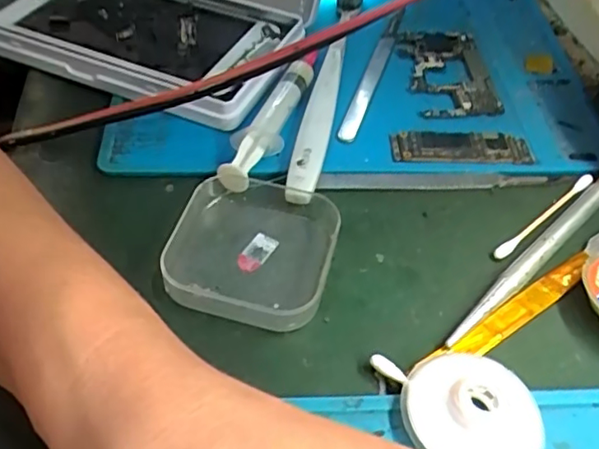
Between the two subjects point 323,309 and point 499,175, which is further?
point 499,175

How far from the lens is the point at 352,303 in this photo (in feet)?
0.766

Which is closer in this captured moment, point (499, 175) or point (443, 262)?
point (443, 262)

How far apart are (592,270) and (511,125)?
9.4cm

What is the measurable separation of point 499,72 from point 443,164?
0.255 ft

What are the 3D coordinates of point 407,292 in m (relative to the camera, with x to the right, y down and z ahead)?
(0.043, 0.027, 0.238)

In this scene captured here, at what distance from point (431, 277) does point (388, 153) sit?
2.68 inches

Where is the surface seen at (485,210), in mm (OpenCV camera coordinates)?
(81, -6, 264)

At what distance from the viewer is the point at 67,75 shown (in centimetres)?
31.7

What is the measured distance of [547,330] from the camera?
0.750 feet

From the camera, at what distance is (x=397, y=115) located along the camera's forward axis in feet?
0.988

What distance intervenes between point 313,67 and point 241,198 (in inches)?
3.50

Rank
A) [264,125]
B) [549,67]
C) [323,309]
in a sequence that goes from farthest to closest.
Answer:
[549,67], [264,125], [323,309]

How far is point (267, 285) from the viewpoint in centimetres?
23.6

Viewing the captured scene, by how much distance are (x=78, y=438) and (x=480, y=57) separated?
287mm

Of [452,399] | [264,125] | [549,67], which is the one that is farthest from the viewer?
[549,67]

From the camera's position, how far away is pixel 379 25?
336mm

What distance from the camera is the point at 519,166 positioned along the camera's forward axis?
0.917 feet

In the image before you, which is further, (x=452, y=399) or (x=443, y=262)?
(x=443, y=262)

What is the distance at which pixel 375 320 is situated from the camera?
0.232 m

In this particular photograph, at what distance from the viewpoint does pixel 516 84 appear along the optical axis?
1.046 feet

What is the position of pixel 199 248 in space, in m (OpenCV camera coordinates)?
(-0.041, 0.010, 0.245)

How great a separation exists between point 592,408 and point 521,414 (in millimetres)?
31
